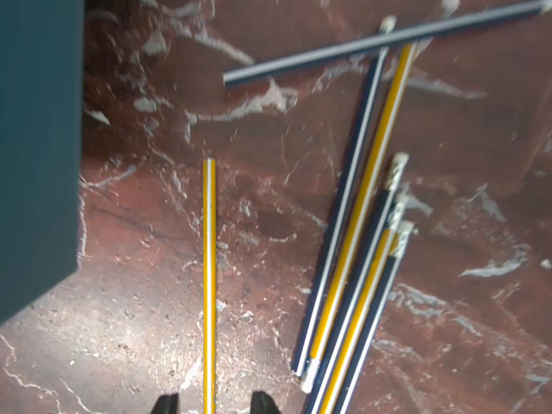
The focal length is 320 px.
<question>Which is the more faraway one, the lone yellow pencil at (210,316) or the open drawer at (9,142)?</question>
<answer>the lone yellow pencil</answer>
<question>how far away is the point at (532,280) from the camera in this shot
Roughly is fine.</question>
<answer>about 21 centimetres</answer>
<question>Q: distance between the lone yellow pencil at (210,316) and the open drawer at (9,142)? Roughly is fine.</question>
<answer>about 14 centimetres</answer>
<question>what is distance between the crossing pencil at (399,38) and the tabletop at (459,342)
Roughly is fine.</question>
<answer>about 16 centimetres</answer>
